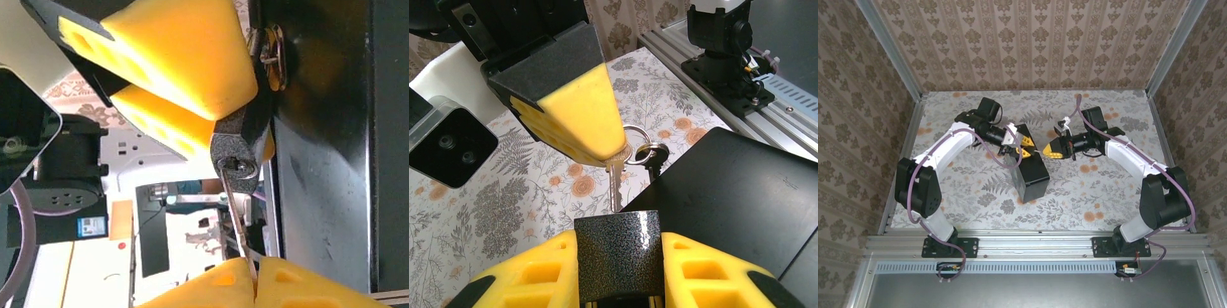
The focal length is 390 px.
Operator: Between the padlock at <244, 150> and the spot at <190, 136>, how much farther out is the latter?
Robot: Taking the padlock at <244, 150> as the reference, the spot at <190, 136> is farther away by 0.036m.
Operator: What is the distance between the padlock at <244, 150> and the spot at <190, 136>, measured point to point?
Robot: The spot at <190, 136> lies at a distance from the padlock at <244, 150> of about 0.039m.
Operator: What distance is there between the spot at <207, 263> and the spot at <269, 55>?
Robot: Measured in 3D, the distance from the spot at <207, 263> to the spot at <269, 55> is 3.613m.
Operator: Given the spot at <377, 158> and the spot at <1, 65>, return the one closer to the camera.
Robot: Looking at the spot at <377, 158> and the spot at <1, 65>, the camera sits closer to the spot at <377, 158>.
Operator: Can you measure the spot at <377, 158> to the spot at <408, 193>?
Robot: A string stretched from the spot at <377, 158> to the spot at <408, 193> would measure 0.016m.
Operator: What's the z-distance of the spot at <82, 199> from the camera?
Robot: The camera is separated from the spot at <82, 199> by 0.440m.
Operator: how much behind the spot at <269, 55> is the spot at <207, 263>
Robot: In this image, the spot at <207, 263> is behind the spot at <269, 55> by roughly 3.472m.
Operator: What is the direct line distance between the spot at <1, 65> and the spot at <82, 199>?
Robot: The estimated distance from the spot at <82, 199> to the spot at <1, 65> is 0.313m.
